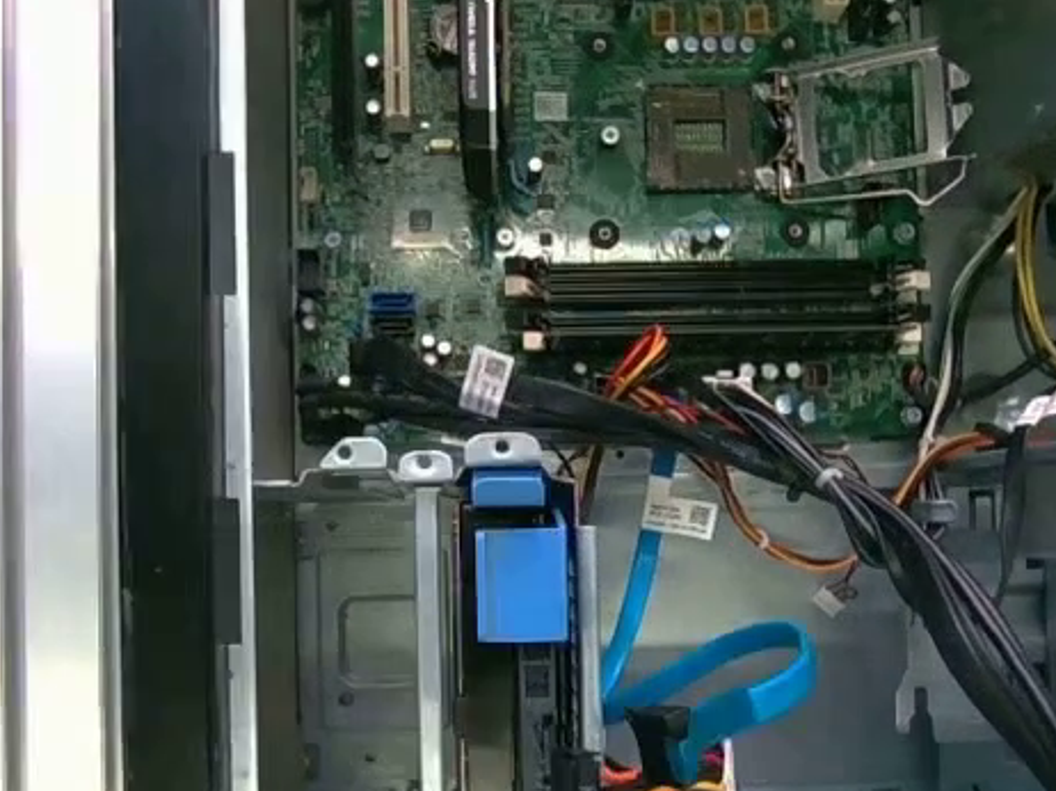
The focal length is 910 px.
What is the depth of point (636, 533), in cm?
36.4
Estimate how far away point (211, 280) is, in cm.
19.6
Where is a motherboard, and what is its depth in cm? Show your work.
Pixel: (572, 142)
Opposite edges: (298, 188), (910, 188)
Size in the image = 910 - 298 = 612 px
Actual size ≈ 23.4 cm
Depth = focal length · actual size / size in the image = 910 · 23.4 / 612 = 34.8 cm
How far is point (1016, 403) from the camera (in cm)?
36.1
